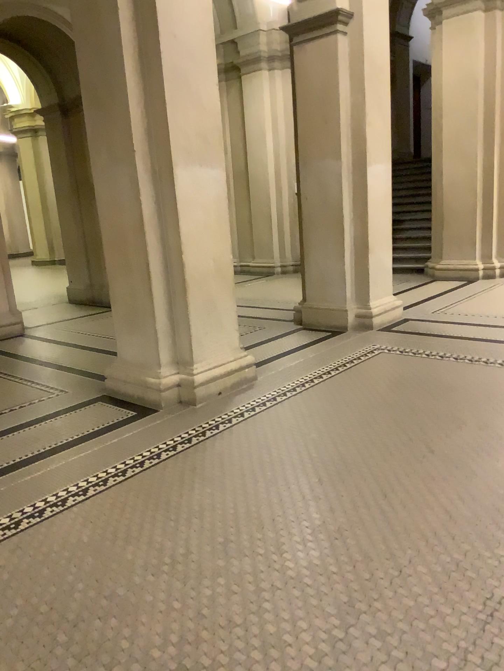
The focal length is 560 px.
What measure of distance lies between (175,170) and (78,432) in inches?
76.6

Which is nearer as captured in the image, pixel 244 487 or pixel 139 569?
pixel 139 569

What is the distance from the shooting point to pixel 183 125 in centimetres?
393

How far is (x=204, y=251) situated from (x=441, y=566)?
9.03 ft

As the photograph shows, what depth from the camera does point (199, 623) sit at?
6.42 feet

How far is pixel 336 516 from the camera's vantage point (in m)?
2.56

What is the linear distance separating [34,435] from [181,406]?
1037 millimetres

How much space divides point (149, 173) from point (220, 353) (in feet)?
4.83

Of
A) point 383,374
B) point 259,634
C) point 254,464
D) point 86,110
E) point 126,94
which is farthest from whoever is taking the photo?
point 383,374

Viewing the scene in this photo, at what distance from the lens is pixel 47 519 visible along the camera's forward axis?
9.01 feet

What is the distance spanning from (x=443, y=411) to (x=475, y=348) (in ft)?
4.75

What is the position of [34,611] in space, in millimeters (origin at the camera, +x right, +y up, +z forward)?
(-811, -1060, 2082)

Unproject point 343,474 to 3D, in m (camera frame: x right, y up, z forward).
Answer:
(0.49, -0.78, 2.94)

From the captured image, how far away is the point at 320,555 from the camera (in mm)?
2285

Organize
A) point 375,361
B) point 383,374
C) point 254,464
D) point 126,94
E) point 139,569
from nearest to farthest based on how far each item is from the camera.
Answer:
point 139,569 → point 254,464 → point 126,94 → point 383,374 → point 375,361

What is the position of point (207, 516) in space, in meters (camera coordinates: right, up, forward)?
(-0.21, -0.90, 2.65)

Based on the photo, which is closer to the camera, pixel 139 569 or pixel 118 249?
pixel 139 569

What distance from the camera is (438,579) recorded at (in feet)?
6.88

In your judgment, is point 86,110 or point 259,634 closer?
point 259,634

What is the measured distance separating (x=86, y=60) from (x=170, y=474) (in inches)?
117

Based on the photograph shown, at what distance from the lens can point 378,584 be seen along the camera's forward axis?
209 centimetres

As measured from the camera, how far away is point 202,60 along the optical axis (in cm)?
391

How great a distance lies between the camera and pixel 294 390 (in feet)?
14.2
